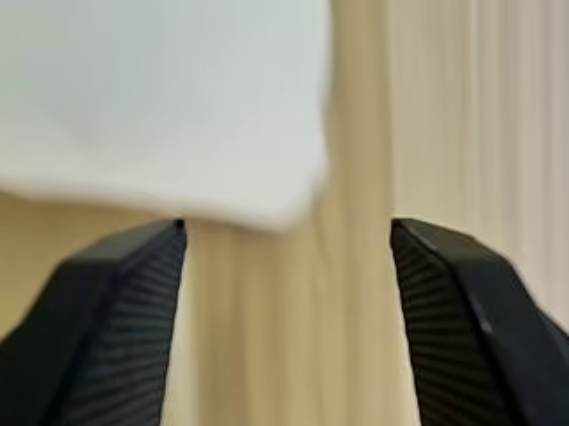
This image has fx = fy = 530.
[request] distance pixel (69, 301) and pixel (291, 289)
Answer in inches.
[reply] 5.8 in
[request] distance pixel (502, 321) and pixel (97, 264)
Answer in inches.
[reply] 2.0 in
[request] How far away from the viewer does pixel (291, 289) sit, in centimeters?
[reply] 21.0 cm
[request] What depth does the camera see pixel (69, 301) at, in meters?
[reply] 0.066 m
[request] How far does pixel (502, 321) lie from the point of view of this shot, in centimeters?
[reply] 6.6 cm
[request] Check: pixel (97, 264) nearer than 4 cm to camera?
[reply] No
